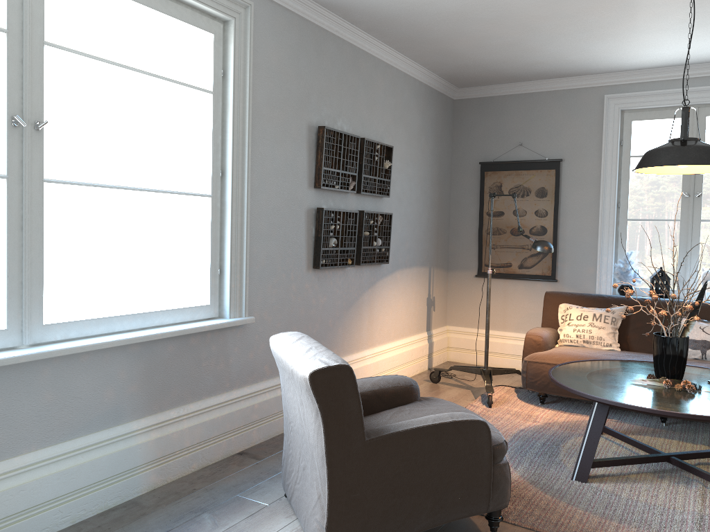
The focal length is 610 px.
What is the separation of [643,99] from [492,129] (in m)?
1.34

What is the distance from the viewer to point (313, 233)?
4162 millimetres

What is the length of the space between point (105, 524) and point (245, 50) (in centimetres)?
249

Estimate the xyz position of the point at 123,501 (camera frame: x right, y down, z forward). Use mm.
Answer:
(-1072, 1107, 2843)

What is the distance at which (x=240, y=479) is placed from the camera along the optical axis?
315cm

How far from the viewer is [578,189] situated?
5.62 metres

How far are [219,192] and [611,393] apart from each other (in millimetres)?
2341

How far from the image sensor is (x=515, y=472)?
3.31 m

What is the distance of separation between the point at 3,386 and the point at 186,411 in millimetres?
994

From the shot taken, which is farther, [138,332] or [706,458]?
[706,458]

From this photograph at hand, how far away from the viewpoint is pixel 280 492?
3004mm

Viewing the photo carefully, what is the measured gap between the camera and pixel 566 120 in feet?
18.6

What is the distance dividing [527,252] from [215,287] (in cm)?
342

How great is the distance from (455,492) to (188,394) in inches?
59.8

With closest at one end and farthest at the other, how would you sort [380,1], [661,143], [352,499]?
[352,499]
[380,1]
[661,143]

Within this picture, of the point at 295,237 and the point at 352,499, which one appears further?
the point at 295,237

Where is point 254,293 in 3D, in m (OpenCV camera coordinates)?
(-0.60, 0.19, 3.66)

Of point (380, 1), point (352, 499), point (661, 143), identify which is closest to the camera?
point (352, 499)

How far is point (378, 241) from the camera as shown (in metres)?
4.83

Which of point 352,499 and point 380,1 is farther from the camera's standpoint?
point 380,1

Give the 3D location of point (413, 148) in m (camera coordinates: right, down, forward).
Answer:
(0.52, -1.01, 5.45)

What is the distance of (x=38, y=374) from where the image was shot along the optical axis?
2503mm

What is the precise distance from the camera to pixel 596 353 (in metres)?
4.50
